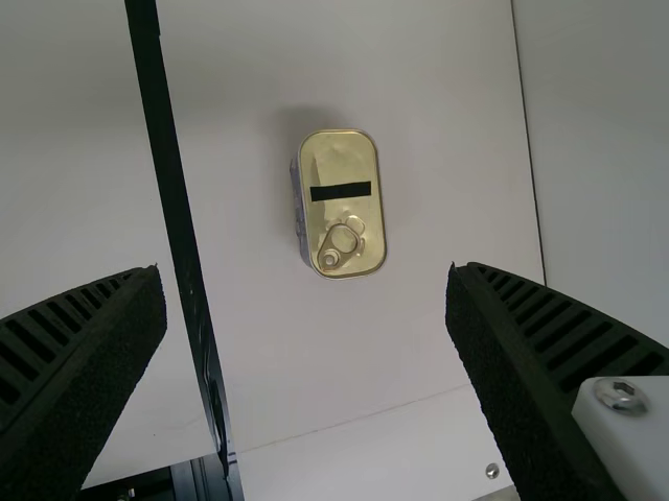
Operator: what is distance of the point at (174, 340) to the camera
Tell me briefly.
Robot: 29.5 centimetres from the camera.
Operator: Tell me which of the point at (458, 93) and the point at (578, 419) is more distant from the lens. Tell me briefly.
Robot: The point at (458, 93) is further away.
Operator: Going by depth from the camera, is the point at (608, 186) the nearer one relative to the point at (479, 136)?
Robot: yes
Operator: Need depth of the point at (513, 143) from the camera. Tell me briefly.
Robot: It's about 37.2 centimetres away.
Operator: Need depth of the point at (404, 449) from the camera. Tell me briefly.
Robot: Its depth is about 34.8 centimetres.
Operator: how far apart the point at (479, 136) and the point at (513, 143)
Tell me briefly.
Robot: That's roughly 3.7 centimetres.
